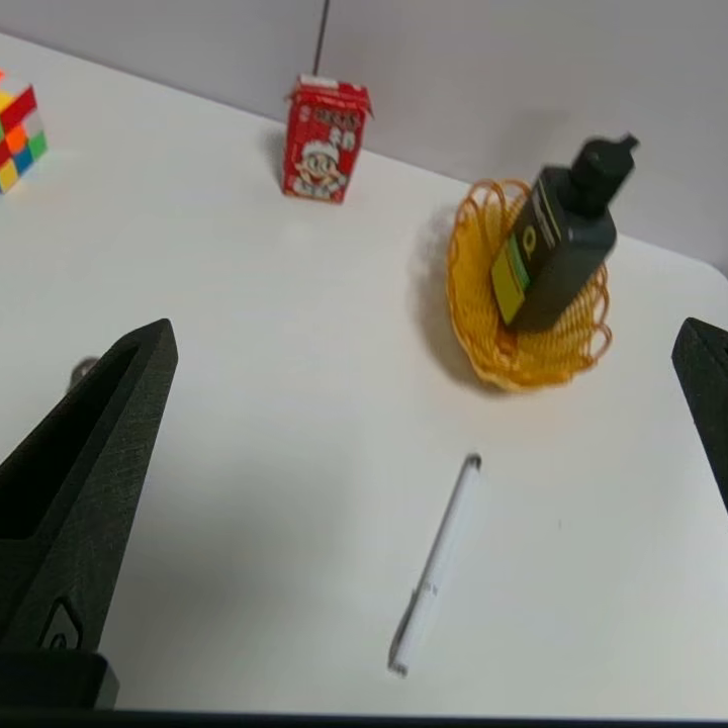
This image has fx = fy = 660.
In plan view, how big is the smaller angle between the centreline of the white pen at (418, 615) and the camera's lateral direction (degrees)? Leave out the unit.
66
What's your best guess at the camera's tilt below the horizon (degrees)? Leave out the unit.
54
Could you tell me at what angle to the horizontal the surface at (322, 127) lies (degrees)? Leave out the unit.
89
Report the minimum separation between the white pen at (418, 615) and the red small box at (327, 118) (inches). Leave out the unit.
8.9
